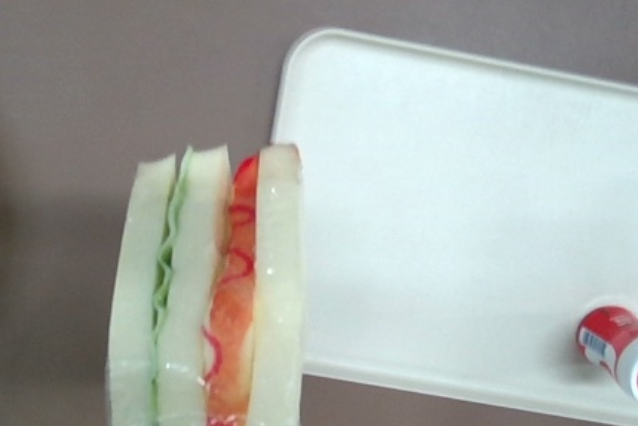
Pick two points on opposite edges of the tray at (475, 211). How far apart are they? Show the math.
True span ≈ 26.8 cm
Opposite edges: (476, 401), (532, 69)
Span in the image = sqrt((532 - 476)^2 + (401 - 69)^2) = 337 px
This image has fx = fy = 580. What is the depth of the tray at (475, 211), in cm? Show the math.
Depth = focal length * true span / span in the image = 580 * 26.8 / 337 = 46.1 cm
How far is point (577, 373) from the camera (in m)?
0.476
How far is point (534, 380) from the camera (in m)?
0.479
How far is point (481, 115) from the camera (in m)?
0.428
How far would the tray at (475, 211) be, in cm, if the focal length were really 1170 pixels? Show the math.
Depth = focal length * true span / span in the image = 1170 * 26.8 / 337 = 93.0 cm
